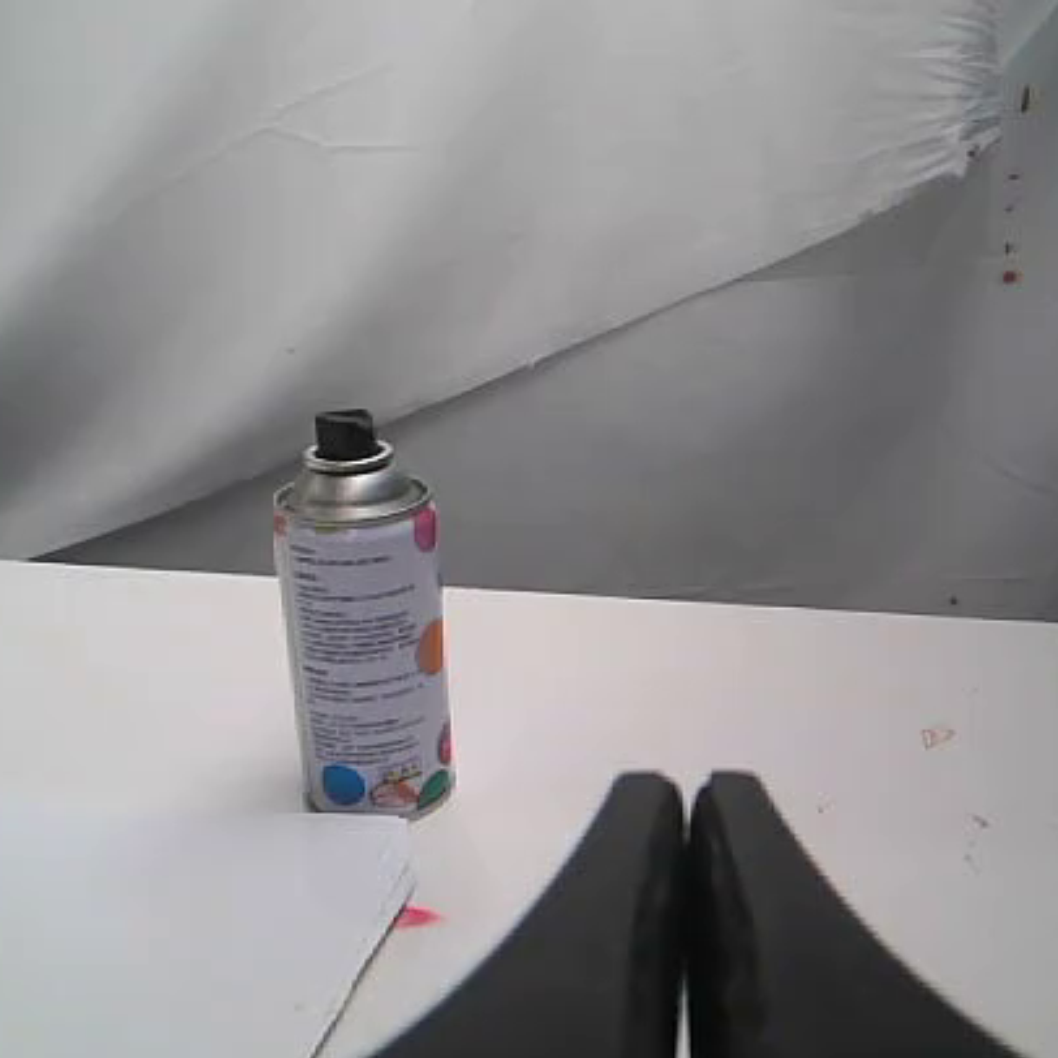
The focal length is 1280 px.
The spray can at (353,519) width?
5.8 cm
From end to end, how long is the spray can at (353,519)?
15.7 cm
